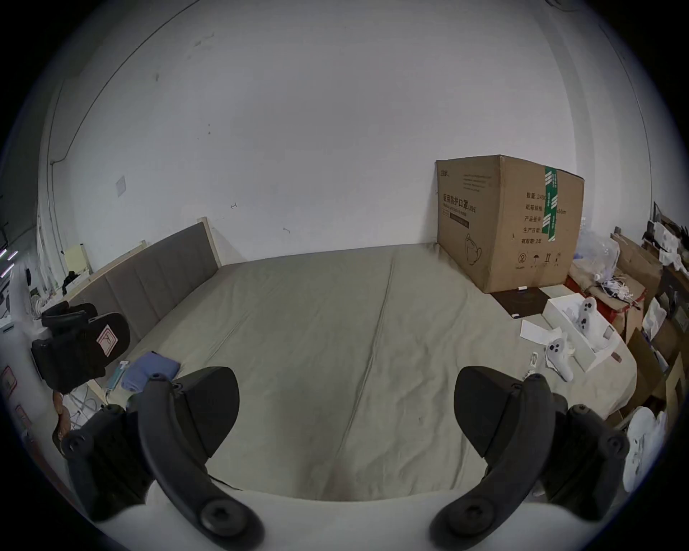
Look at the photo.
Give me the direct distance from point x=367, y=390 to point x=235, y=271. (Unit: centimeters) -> approximately 111.3 cm
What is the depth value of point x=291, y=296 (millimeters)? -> approximately 814 mm
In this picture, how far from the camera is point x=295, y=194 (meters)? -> approximately 1.110 m
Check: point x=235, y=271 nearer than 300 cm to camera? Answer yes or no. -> yes
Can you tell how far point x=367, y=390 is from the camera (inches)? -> approximately 15.9 in
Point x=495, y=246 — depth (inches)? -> approximately 22.4 in
